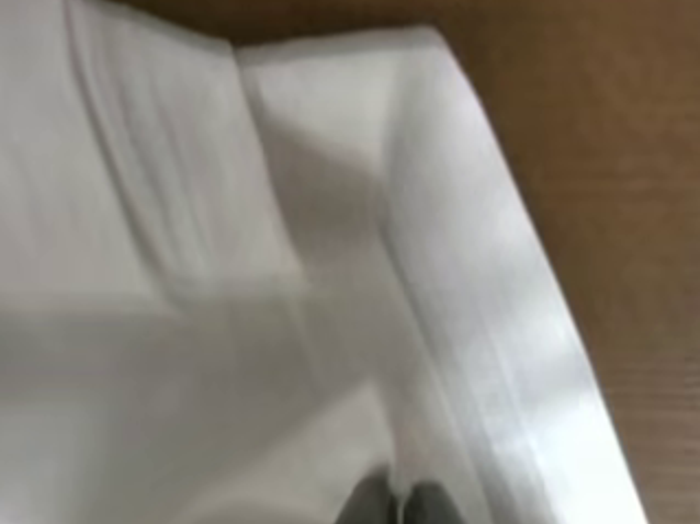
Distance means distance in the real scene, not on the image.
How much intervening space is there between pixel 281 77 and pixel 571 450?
0.07 meters

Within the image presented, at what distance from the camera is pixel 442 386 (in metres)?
0.11

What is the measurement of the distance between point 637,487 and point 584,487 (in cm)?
1.1

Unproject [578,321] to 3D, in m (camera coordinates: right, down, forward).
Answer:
(0.037, 0.010, 0.112)

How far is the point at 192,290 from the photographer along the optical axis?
12.3 cm

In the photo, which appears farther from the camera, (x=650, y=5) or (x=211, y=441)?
(x=211, y=441)

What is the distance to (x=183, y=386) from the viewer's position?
0.13 meters

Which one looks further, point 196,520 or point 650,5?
point 196,520

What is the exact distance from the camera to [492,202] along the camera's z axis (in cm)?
11.0

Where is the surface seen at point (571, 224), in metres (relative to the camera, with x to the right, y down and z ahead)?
(0.035, -0.006, 0.111)

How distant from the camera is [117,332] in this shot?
0.13m

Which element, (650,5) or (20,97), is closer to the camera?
(650,5)

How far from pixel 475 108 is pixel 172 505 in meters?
0.09

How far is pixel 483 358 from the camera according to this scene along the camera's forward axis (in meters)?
0.11

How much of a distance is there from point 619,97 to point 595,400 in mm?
47

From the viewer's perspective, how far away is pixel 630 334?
111 mm

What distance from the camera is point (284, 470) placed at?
0.12m

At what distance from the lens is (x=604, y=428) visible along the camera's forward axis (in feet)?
0.36

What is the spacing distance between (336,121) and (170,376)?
5.3 centimetres

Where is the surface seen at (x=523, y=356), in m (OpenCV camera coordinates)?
(0.027, 0.015, 0.111)

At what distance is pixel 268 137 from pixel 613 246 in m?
0.06
